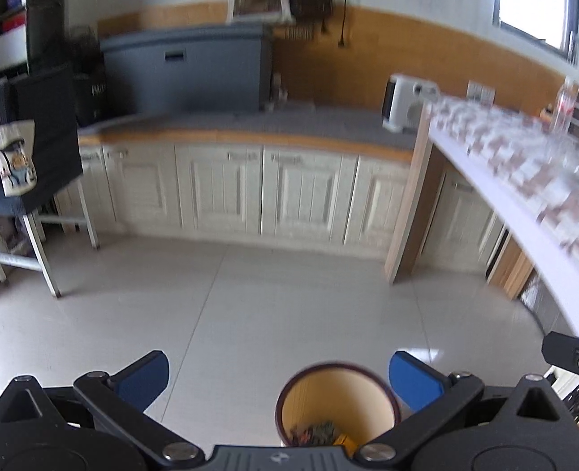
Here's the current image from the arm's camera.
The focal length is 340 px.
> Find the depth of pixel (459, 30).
roughly 133.4 cm
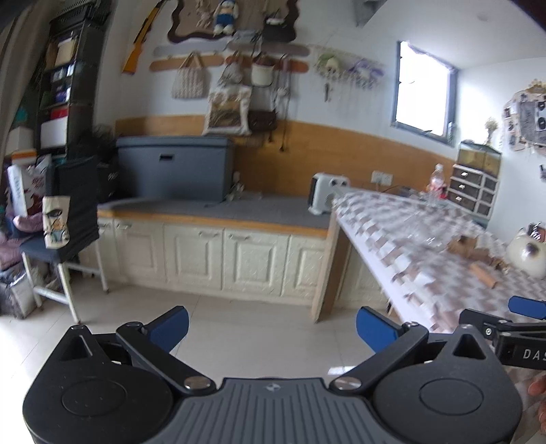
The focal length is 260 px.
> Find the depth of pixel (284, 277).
roughly 144.9 cm
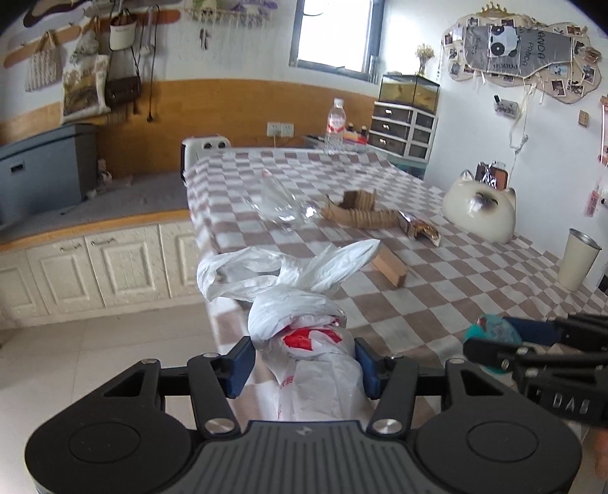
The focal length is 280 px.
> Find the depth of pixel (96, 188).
roughly 114.2 cm
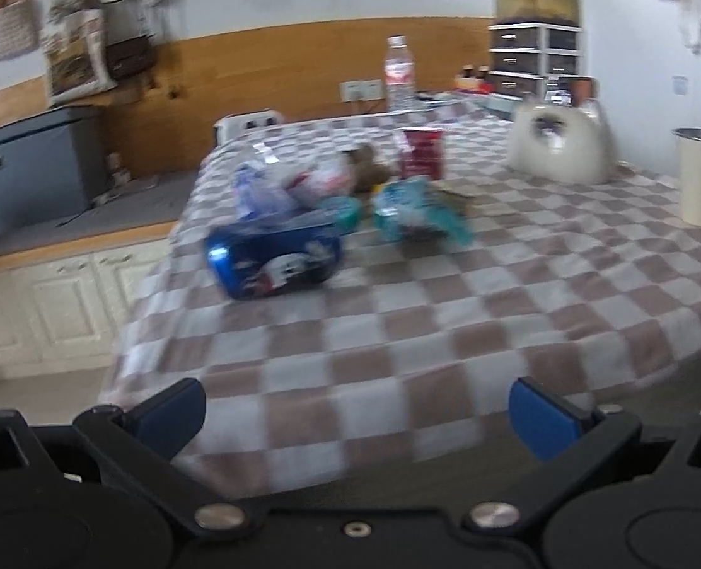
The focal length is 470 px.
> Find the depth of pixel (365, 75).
roughly 182.9 cm
